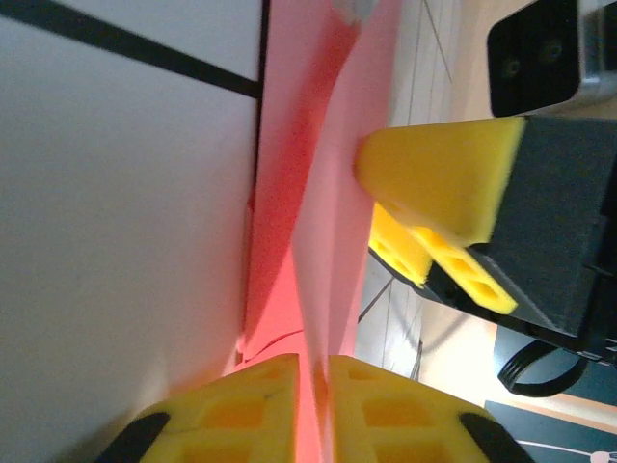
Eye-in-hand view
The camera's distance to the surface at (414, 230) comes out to 4.3 inches.
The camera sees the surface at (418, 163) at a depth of 3.8 inches.
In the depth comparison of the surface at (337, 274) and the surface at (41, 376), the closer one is the surface at (41, 376).
